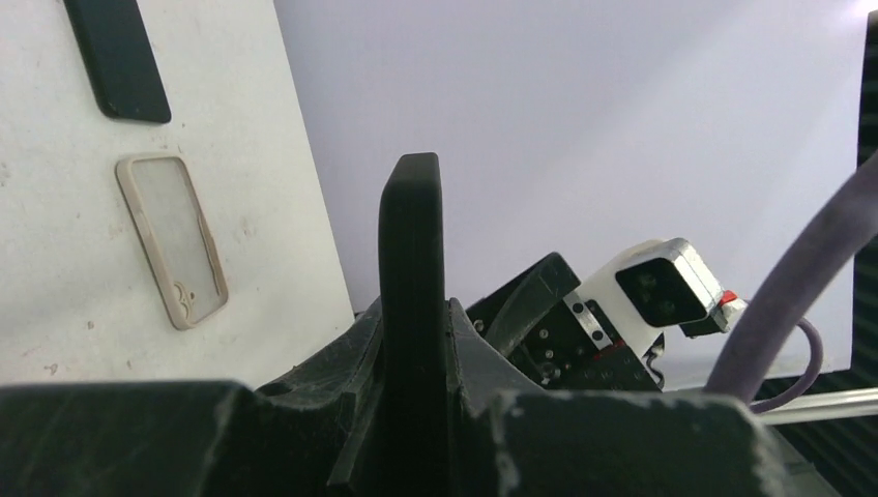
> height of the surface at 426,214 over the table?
27.7 cm.
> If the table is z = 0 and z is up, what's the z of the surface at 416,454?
26.6 cm.
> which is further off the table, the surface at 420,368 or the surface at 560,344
The surface at 560,344.
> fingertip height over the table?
25.9 cm.
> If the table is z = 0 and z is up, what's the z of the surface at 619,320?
35.0 cm.
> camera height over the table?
29.0 cm.
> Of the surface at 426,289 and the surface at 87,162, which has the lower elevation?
The surface at 87,162.
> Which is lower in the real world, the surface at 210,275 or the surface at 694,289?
The surface at 210,275.
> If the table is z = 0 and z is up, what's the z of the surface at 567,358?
31.5 cm.
